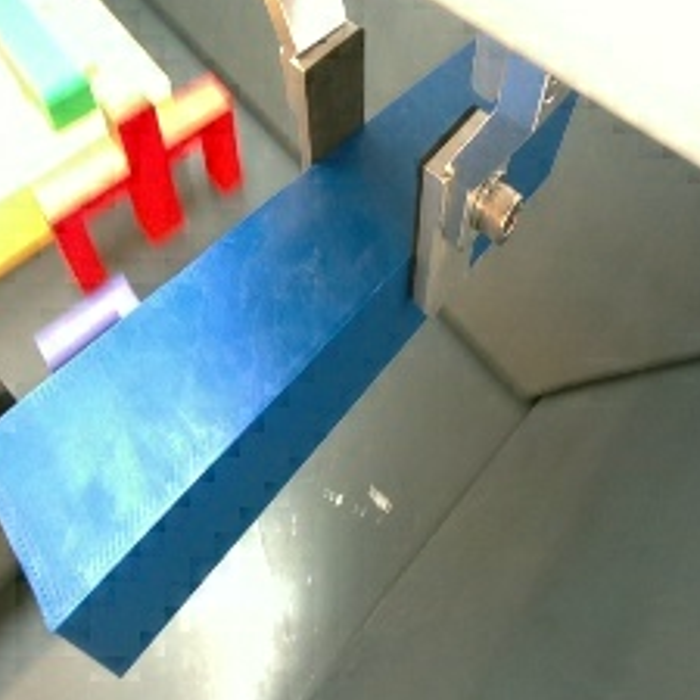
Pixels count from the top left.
the bar at pixel (x=216, y=402) distance from viewpoint ... 10 cm
pixel (x=281, y=334) / pixel (x=76, y=642) distance ... 6 cm
pixel (x=188, y=393) camera distance ... 10 cm
spatial distance the bar at pixel (x=216, y=402) to pixel (x=300, y=689) ... 23 cm
sensor-to-pixel (x=76, y=642) distance ... 9 cm
distance from pixel (x=340, y=178) to pixel (x=608, y=138) ... 27 cm
estimated depth of pixel (x=577, y=384) ... 34 cm
closer to viewer pixel (x=608, y=138) vs pixel (x=340, y=178) ... Pixel (x=340, y=178)
